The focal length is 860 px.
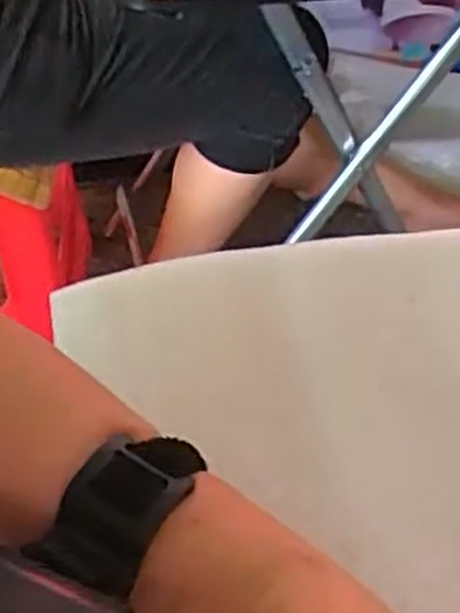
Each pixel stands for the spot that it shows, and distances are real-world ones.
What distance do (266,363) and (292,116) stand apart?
1.951 feet

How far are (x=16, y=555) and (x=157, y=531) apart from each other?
0.05m

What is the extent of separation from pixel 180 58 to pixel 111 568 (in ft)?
2.25

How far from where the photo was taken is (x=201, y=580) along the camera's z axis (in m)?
0.29

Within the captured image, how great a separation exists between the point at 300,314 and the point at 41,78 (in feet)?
1.81

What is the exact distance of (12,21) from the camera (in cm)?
85.0

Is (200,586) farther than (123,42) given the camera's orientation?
No

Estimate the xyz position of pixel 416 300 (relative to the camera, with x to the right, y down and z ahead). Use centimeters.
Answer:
(9.1, -0.3, 41.9)

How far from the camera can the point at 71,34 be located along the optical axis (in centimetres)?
87.7

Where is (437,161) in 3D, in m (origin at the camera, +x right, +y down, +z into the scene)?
(0.336, -0.233, 1.398)

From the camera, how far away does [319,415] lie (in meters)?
0.41

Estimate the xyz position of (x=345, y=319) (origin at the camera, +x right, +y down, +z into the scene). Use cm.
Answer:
(5.6, 0.6, 41.7)

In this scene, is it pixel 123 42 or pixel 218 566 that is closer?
pixel 218 566

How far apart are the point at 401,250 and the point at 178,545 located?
201 millimetres

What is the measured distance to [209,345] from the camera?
425mm

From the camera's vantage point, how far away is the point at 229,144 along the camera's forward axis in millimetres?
993

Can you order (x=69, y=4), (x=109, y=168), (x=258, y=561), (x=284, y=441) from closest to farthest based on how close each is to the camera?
(x=258, y=561)
(x=284, y=441)
(x=69, y=4)
(x=109, y=168)

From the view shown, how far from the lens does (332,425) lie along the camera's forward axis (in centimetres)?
40.4

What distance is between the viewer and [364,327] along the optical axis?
414 mm

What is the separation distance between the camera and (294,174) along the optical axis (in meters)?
1.26

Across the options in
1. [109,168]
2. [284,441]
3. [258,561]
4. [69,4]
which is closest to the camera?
[258,561]

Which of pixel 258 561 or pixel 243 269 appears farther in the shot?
pixel 243 269

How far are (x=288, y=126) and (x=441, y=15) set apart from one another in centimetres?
62.3
